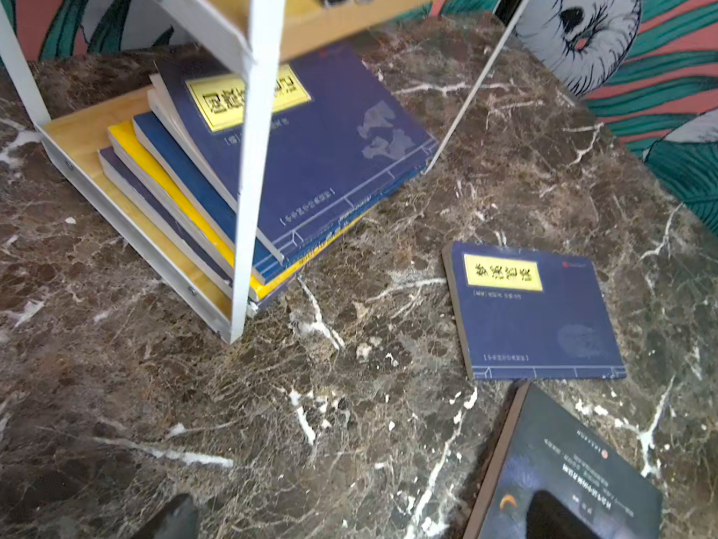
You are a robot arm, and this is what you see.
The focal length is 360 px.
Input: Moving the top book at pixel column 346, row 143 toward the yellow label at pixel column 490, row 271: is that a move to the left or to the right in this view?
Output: right
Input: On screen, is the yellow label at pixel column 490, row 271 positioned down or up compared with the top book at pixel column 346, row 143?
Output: down
